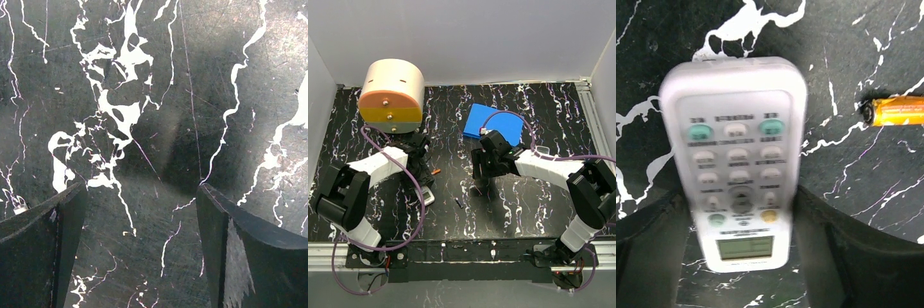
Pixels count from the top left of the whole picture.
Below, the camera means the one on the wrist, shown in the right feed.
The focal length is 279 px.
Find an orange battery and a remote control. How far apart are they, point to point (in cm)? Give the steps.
Orange battery: at (920, 110), depth ≈ 11.2 cm
Remote control: at (734, 128), depth ≈ 9.7 cm
Offset in the image plane ≈ 7.6 cm
Depth offset = 11.2 - 9.7 = 1.5 cm
Distance = √(offset in the image plane² + depth offset²) = √(7.6² + 1.5²) = 7.7 cm
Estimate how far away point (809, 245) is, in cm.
10.3
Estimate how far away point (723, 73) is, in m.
0.087
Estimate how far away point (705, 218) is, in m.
0.133
